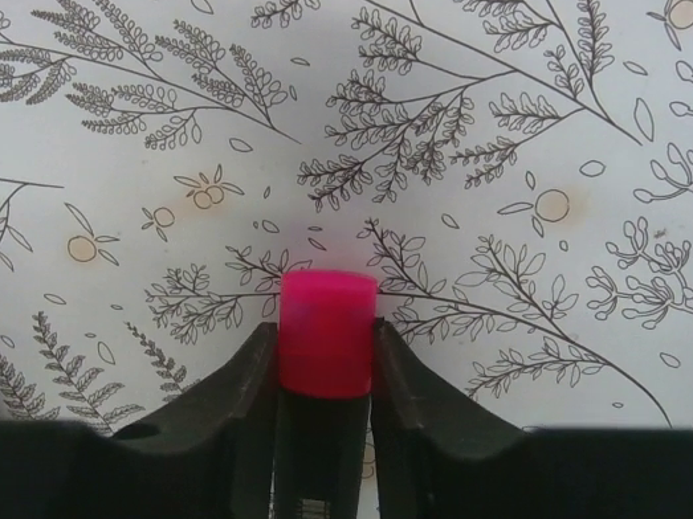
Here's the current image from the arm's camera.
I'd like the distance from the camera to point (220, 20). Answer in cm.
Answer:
13.4
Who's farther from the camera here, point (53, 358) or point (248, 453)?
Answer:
point (53, 358)
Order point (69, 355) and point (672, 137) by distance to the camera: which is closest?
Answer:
point (672, 137)
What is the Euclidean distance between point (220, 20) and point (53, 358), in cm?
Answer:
11.3
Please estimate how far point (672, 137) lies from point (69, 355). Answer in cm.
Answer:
18.4
